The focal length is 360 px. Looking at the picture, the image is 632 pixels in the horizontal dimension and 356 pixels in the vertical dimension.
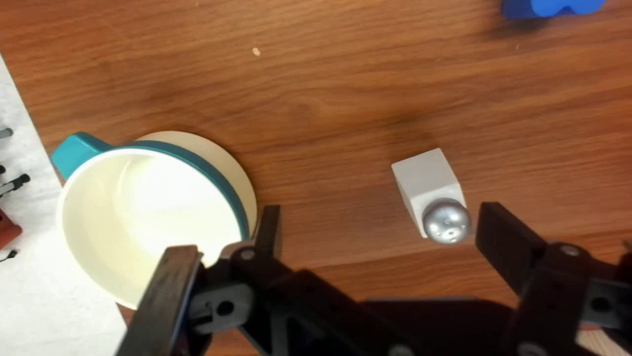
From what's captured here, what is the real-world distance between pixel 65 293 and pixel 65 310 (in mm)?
84

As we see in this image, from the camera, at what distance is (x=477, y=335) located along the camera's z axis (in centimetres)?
8.4

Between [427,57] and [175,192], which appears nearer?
[427,57]

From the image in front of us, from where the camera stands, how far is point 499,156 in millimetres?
260

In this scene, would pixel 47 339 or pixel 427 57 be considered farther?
pixel 47 339

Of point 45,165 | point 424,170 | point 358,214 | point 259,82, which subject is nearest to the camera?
point 424,170

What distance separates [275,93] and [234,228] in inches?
3.87

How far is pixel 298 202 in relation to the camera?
11.28 inches

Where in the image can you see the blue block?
(552, 7)

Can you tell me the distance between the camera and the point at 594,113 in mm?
243

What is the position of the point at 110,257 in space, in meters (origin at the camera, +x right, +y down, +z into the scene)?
(-0.155, 0.059, 0.273)

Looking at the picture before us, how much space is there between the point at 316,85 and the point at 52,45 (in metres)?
0.19

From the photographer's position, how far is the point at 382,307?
0.09 meters

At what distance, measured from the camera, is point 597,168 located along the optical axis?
257 mm

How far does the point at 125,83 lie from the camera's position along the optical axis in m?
0.26

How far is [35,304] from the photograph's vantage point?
1354 mm

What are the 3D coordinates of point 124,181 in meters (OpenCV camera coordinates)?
(-0.151, 0.002, 0.284)

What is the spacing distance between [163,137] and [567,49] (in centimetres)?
27.0
